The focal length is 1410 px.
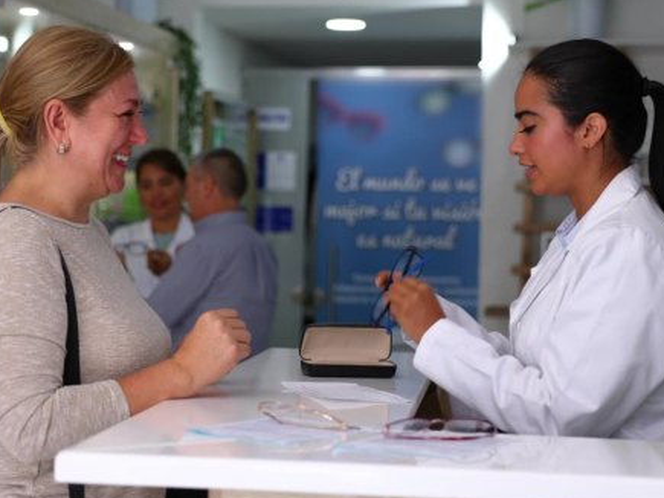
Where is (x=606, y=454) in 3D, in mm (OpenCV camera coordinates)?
(350, 262, 1813)

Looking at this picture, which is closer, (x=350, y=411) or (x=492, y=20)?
(x=350, y=411)

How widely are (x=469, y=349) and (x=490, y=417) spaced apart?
11 centimetres

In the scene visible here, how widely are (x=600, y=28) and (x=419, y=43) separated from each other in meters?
2.70

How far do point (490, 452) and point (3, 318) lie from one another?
0.71 m

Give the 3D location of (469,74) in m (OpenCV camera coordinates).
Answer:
(0.84, -1.07, 8.67)

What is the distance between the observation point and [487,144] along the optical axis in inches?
281

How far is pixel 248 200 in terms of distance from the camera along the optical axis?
871cm

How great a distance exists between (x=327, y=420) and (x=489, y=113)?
17.4ft

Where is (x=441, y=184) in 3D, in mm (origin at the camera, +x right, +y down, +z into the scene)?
(677, -400, 8734)

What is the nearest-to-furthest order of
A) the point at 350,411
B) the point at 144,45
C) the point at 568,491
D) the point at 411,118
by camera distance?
the point at 568,491 < the point at 350,411 < the point at 144,45 < the point at 411,118

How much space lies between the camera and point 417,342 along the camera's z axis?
92.4 inches

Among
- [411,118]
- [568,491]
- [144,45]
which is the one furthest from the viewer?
[411,118]

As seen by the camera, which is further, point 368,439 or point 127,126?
point 127,126

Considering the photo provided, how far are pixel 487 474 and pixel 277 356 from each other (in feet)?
5.10

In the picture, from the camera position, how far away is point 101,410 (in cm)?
205

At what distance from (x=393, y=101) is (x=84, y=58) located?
6.68 metres

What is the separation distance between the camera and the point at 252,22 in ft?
27.1

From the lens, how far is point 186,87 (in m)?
7.20

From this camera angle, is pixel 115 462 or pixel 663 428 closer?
pixel 115 462

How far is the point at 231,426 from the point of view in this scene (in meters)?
1.92

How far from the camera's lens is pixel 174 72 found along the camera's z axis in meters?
7.04

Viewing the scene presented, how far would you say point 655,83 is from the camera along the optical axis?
2.57 metres
